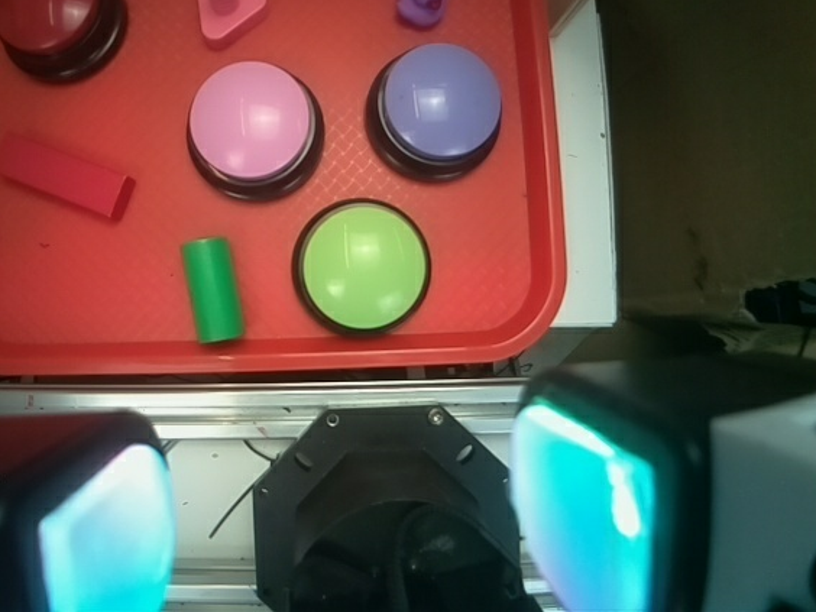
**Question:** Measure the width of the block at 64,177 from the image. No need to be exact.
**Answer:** Approximately 3 cm

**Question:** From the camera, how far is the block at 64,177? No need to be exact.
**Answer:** Approximately 29 cm

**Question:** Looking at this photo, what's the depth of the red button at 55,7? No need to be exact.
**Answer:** Approximately 28 cm

